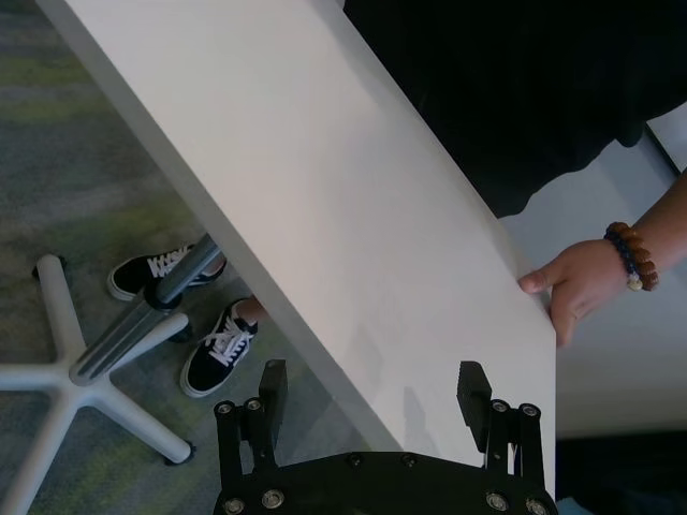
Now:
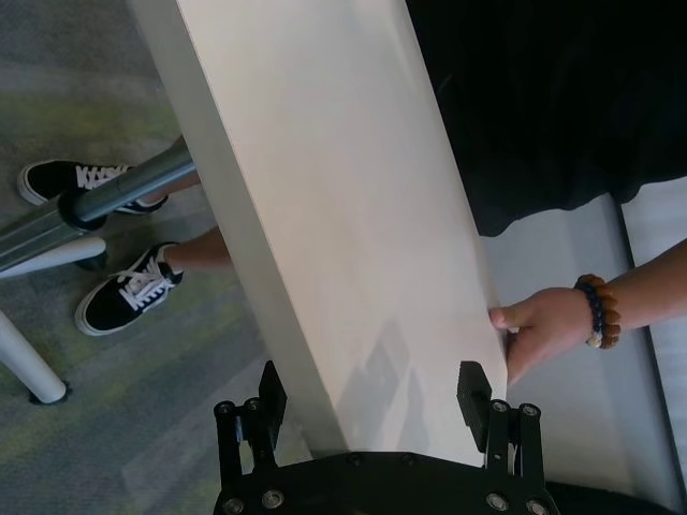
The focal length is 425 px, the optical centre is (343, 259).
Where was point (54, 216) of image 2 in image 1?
[143, 305]
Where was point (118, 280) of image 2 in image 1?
[206, 344]
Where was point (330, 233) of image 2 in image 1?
[326, 262]
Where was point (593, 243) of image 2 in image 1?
[639, 177]
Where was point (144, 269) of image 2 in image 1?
[224, 329]
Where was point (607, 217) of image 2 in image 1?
[644, 148]
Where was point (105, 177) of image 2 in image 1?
[172, 261]
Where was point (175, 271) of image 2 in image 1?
[250, 323]
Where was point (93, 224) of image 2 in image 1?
[174, 303]
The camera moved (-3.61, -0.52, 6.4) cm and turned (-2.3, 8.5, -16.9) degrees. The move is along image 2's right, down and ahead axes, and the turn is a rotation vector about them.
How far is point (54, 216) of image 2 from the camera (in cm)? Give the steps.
In image 1: (143, 305)
Lens distortion: small
Corrected for the turn = (143, 305) rotated by (2.3, -8.5, 16.9) degrees = (58, 216)
Parallax in x = 58 - 54 = 4 px, too small to triangulate
Estimated depth ≈ 43.7 cm
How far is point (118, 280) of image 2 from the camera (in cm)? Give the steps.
In image 1: (206, 344)
Lens distortion: small
Corrected for the turn = (206, 344) rotated by (2.3, -8.5, 16.9) degrees = (116, 276)
Parallax in y = 276 - 280 = -4 px, too small to triangulate
Estimated depth ≈ 87.1 cm
